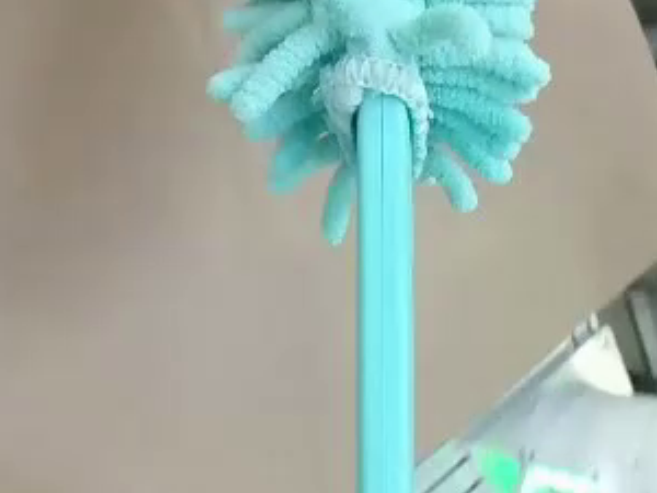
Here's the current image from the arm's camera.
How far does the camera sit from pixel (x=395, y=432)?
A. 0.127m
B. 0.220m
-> A
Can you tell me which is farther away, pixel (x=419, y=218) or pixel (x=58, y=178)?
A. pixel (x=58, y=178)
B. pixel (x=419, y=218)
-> B
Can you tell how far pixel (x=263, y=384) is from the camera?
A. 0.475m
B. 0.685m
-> A
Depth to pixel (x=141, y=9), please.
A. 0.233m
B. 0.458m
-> B
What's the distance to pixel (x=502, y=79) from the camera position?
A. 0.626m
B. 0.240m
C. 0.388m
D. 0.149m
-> D
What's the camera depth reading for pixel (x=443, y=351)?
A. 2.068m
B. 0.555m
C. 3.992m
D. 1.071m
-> B
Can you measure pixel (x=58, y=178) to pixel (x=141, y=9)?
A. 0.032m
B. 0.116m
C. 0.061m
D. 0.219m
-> B
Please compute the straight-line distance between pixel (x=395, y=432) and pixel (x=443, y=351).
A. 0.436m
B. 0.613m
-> A
